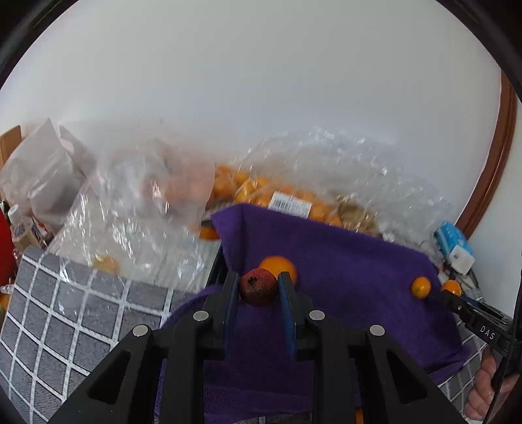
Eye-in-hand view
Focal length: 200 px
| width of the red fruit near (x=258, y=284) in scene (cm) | 2 |
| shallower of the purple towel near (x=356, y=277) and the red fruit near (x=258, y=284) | red fruit |
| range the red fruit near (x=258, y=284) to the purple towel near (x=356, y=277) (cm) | 18 |
